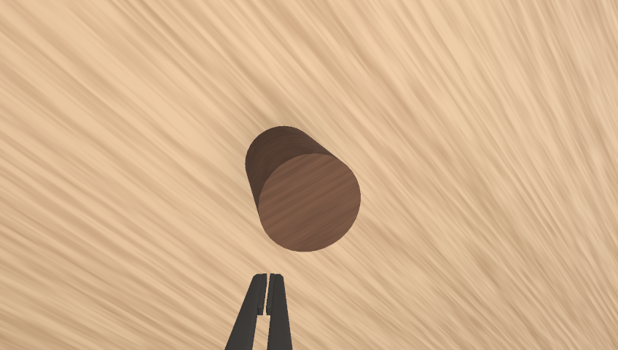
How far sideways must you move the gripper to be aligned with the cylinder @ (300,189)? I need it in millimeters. right 12mm
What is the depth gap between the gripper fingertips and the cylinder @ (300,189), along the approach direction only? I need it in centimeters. 4.7cm
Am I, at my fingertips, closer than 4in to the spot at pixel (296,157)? yes
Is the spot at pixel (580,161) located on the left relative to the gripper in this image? no
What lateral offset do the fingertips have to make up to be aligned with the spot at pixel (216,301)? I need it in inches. left 2.1in
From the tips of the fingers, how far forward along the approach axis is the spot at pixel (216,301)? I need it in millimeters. 102mm
